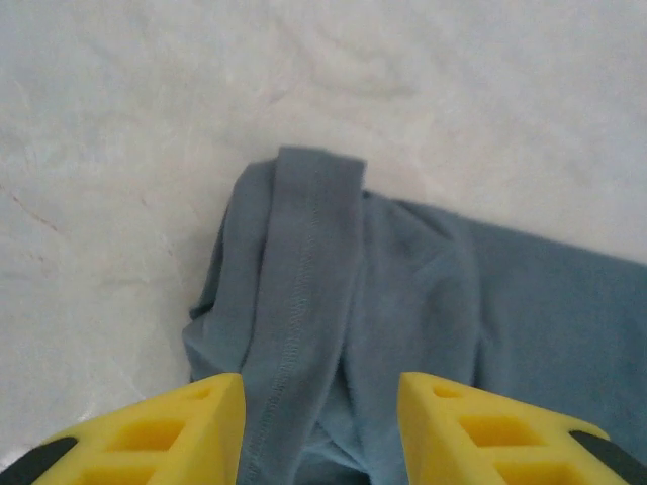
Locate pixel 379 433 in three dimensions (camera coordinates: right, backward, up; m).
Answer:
(0.029, -0.187, -0.090)

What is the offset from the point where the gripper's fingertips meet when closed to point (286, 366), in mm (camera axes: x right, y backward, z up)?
(-14, -75, -17)

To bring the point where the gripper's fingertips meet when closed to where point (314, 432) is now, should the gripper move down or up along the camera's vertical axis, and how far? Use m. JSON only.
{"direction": "down", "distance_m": 0.054}

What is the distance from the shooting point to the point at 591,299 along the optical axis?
0.262m

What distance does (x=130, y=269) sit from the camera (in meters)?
0.192

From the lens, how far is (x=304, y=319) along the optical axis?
0.559ft

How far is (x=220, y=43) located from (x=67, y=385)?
0.605 feet

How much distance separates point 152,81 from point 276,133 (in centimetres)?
6.6

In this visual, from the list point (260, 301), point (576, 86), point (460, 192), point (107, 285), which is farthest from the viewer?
point (576, 86)

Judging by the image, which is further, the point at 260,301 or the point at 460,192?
the point at 460,192

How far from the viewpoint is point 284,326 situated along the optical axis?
169mm

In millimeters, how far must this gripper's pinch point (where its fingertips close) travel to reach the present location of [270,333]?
78

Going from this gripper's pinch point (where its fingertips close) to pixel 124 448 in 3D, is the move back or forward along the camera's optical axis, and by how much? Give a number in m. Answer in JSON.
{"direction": "back", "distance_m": 0.026}

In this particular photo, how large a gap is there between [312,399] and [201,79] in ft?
0.543

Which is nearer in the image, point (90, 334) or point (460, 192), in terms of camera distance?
point (90, 334)

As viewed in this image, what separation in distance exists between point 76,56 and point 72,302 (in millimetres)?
117

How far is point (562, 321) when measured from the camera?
25.2 cm

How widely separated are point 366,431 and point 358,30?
8.49 inches

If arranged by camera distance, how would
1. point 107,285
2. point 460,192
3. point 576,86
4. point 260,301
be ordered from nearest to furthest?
point 260,301 < point 107,285 < point 460,192 < point 576,86

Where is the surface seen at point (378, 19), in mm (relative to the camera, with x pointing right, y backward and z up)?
(36, -232, 132)

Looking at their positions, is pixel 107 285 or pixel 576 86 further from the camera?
pixel 576 86

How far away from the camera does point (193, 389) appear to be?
0.265ft

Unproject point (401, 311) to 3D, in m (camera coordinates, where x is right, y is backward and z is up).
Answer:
(0.042, -0.201, -0.034)

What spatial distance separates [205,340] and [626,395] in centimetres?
27.5

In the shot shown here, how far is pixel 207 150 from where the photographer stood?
203mm

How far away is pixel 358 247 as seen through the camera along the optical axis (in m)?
0.179

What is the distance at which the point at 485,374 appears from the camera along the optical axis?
220mm
